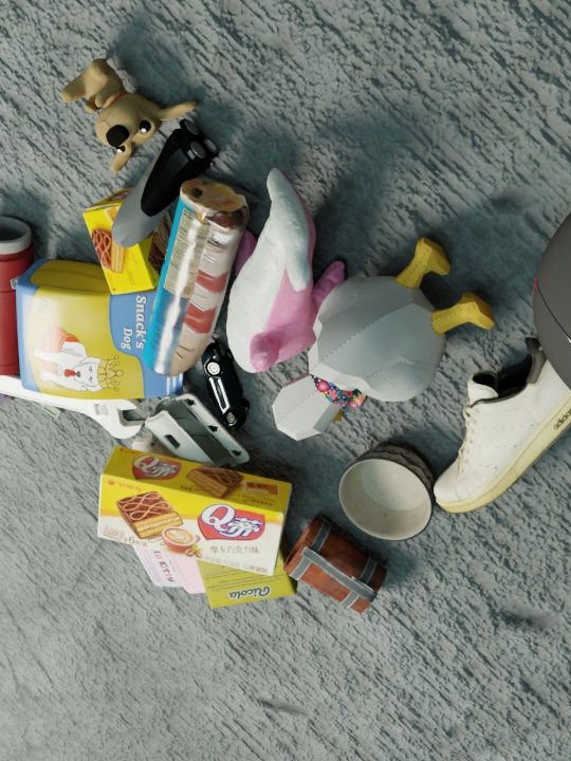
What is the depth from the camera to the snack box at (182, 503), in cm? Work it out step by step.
Edges: (99, 488), (283, 530)
Physical size across the view: about 23.5 cm
Apparent size = sqrt((283 - 99)^2 + (530 - 488)^2) = 189 px
Focal length: about 970 px
Distance = focal length * physical size / apparent size = 970 * 23.5 / 189 = 120.6 cm
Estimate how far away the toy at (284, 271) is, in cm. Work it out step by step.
Edges: (305, 201), (240, 367)
Physical size across the view: about 19.6 cm
Apparent size = sqrt((305 - 240)^2 + (367 - 201)^2) = 178 px
Distance = focal length * physical size / apparent size = 970 * 19.6 / 178 = 106.8 cm
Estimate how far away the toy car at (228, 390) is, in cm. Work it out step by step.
Edges: (207, 345), (241, 427)
Physical size across the view: about 11.0 cm
Apparent size = sqrt((241 - 207)^2 + (427 - 345)^2) = 89 px
Distance = focal length * physical size / apparent size = 970 * 11.0 / 89 = 119.9 cm
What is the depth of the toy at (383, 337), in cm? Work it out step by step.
Edges: (291, 438), (473, 292)
Physical size across the view: about 24.8 cm
Apparent size = sqrt((473 - 291)^2 + (438 - 292)^2) = 233 px
Distance = focal length * physical size / apparent size = 970 * 24.8 / 233 = 103.2 cm
